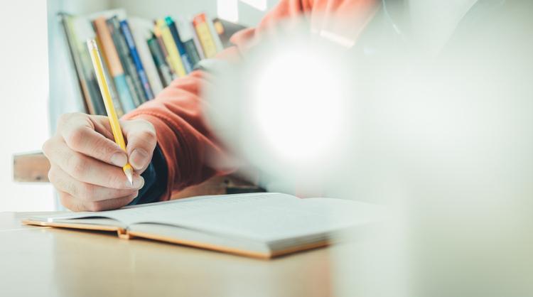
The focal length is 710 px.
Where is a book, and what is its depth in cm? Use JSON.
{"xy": [230, 222], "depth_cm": 51.3}
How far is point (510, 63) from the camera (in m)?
0.71
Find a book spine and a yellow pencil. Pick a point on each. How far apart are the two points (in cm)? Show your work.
Book spine: at (77, 62), depth ≈ 129.7 cm
Yellow pencil: at (108, 103), depth ≈ 65.6 cm
Difference in the image plane ≈ 23.1 cm
Depth difference = 129.7 − 65.6 = 64.1 cm
Distance = √(difference in the image plane² + depth difference²) = √(23.1² + 64.1²) = 68.1 cm
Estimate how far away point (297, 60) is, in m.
1.04
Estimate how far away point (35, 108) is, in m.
1.33
